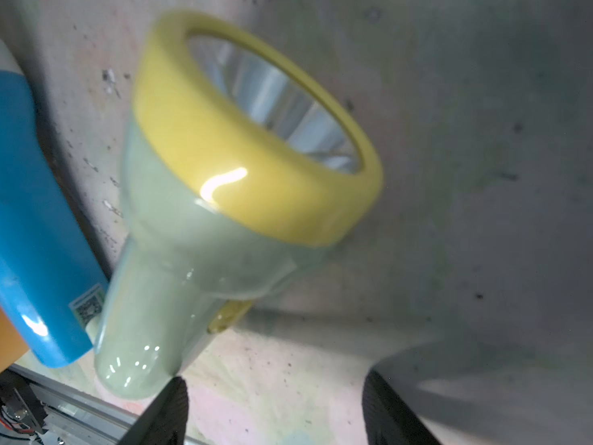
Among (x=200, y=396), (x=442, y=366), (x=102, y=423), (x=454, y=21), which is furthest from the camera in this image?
(x=102, y=423)

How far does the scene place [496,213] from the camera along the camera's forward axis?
0.068 metres

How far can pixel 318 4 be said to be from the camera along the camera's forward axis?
2.51 inches

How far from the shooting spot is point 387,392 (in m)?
0.085

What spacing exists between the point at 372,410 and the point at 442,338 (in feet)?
0.099

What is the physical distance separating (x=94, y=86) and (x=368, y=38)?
0.093m

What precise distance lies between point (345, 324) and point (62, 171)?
136 millimetres

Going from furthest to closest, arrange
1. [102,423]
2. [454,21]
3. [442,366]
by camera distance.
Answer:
1. [102,423]
2. [442,366]
3. [454,21]

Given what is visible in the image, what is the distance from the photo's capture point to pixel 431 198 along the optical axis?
2.78 inches

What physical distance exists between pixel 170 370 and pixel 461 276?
0.290 feet

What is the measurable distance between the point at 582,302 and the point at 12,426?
44.8cm

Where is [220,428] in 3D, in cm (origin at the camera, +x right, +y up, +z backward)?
(-4.2, -10.6, -14.4)

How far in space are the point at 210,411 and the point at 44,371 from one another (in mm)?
194

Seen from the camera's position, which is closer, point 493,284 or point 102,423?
point 493,284

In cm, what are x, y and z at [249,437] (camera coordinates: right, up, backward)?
(-2.5, -10.4, -13.6)

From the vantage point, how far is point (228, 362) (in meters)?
0.121

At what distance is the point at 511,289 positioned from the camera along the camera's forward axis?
0.072m

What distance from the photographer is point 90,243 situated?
0.412 ft

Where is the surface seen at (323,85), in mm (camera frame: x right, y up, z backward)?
(6, 31, -69)

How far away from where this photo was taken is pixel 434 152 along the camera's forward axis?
6.7cm

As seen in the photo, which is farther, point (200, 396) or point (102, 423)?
point (102, 423)

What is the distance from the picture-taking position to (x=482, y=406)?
8.6cm
